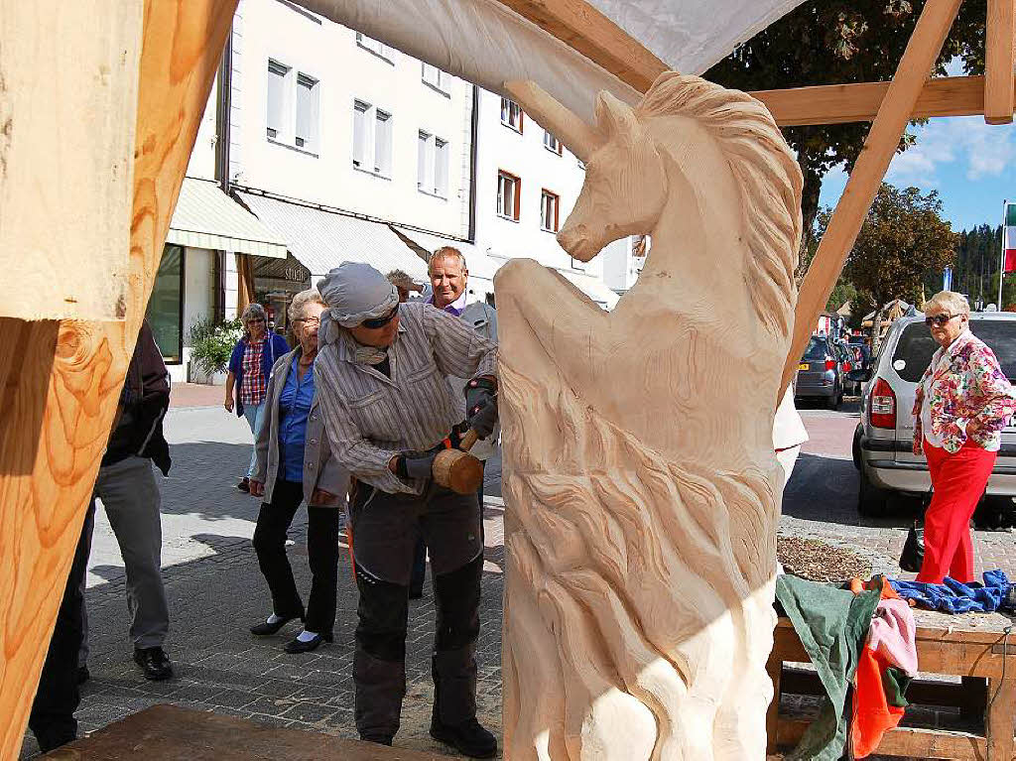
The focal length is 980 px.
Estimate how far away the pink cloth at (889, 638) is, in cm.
299.8
